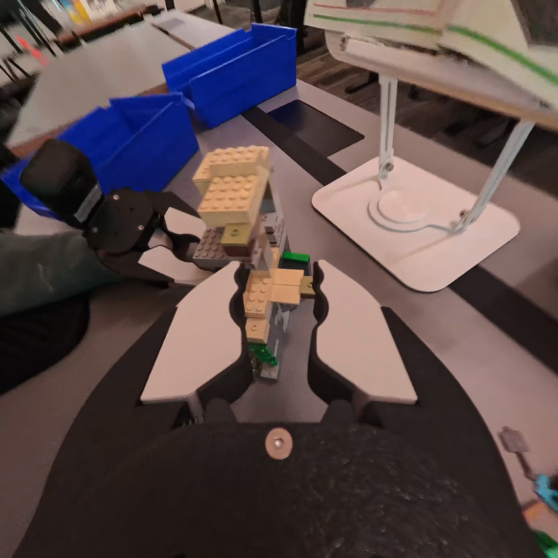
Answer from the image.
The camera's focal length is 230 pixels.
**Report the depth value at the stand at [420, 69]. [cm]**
17.8 cm

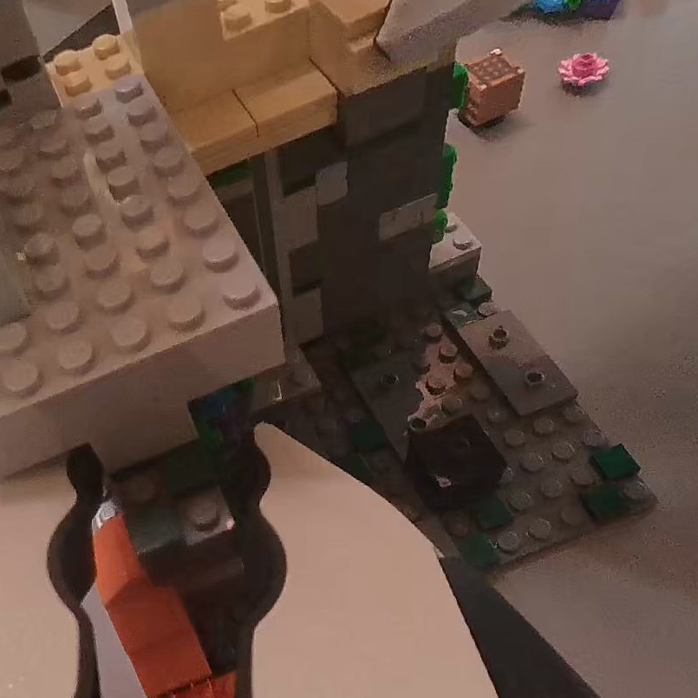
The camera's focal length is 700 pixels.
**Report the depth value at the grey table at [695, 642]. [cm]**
16.5 cm

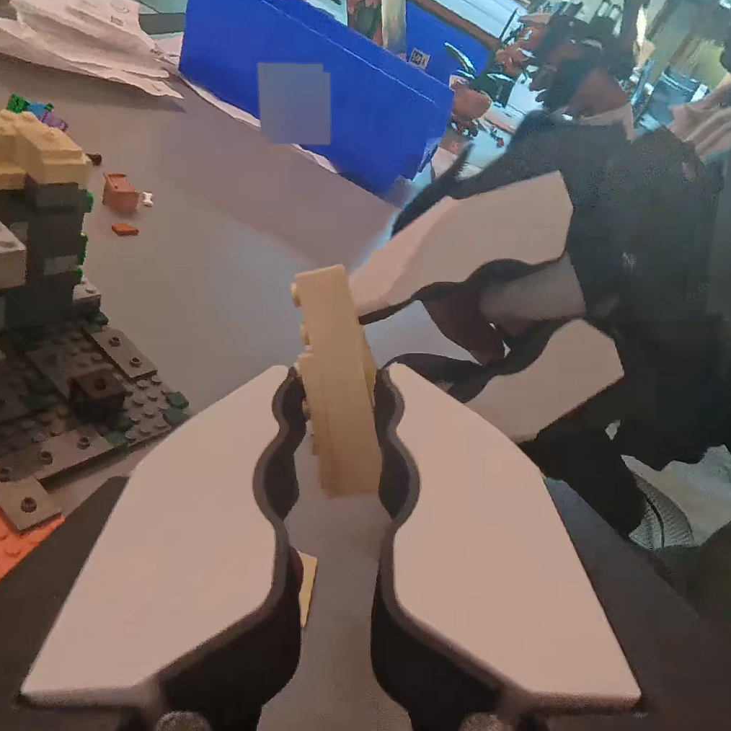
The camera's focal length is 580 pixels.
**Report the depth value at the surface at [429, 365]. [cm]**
38.0 cm

